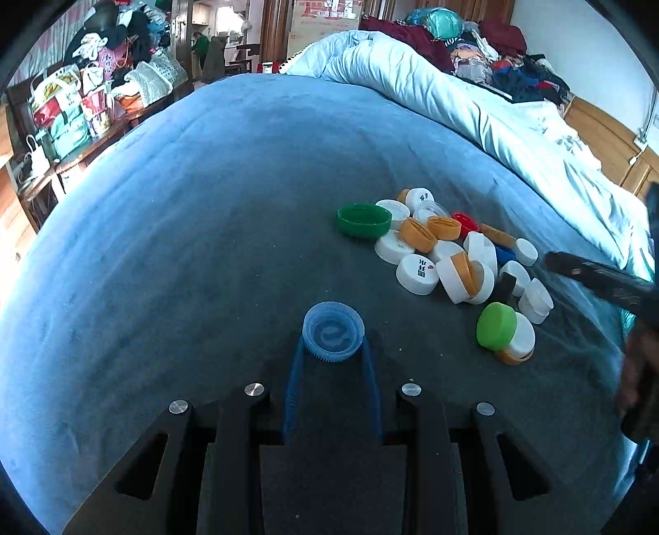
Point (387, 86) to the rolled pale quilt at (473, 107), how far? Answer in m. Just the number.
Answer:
0.306
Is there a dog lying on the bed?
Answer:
No, there isn't.
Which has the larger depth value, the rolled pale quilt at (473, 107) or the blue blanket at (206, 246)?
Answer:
rolled pale quilt
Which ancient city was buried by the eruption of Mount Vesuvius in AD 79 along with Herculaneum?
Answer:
Pompeii
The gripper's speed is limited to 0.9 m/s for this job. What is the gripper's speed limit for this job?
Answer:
The speed limit is 0.9 m/s.
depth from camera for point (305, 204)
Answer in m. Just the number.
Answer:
0.202
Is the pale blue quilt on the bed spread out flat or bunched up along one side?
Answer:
It is bunched up along one side of the bed.
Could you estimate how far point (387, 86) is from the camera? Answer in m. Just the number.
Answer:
0.611
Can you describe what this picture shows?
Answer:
A black two-fingered gripper is over a bed with a blue cover, with a blue cap between its fingers, a pile of colourful bottle caps nearby and heaps of clothes in the background.
